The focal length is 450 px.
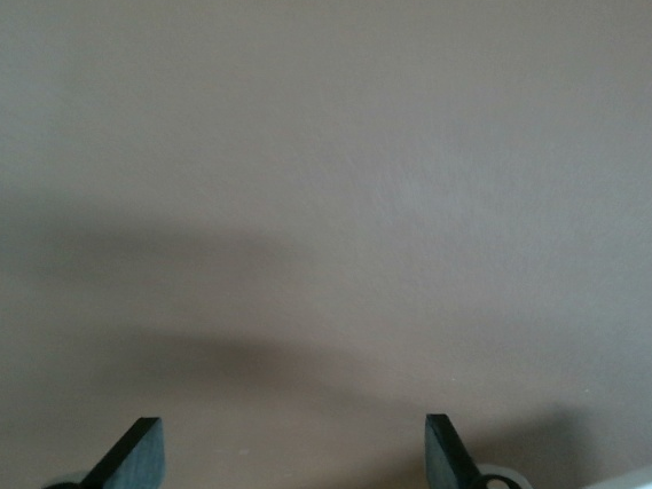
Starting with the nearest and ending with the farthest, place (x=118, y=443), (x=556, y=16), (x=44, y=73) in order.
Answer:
1. (x=118, y=443)
2. (x=44, y=73)
3. (x=556, y=16)

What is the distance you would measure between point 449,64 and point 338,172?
0.093m

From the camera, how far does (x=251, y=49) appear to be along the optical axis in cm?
25.7

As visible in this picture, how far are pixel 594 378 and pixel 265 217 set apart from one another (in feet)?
0.791

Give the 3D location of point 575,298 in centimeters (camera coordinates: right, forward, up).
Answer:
(16.3, 28.7, -3.5)

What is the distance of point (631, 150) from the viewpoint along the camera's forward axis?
28.4 cm

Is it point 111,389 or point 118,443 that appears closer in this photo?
point 118,443

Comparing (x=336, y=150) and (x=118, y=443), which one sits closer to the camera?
(x=118, y=443)

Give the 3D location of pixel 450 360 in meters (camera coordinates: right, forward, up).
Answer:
(0.080, 0.281, -0.074)

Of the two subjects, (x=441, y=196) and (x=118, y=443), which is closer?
(x=118, y=443)

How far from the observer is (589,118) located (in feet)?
0.918

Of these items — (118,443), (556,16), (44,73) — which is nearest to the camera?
(118,443)

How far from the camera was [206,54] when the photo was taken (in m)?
0.254

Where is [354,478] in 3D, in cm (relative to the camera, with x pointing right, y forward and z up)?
(1.8, 27.9, -15.0)

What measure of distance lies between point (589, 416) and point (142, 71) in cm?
35.4

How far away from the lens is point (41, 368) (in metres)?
0.256

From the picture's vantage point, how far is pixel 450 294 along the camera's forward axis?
27.8 centimetres

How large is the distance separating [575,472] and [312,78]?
0.309 m

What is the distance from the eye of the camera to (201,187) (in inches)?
10.19

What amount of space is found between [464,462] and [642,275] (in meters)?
0.248

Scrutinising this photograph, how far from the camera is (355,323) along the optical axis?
0.273m

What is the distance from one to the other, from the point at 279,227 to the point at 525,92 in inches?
6.79

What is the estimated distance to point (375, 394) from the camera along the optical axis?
0.910ft
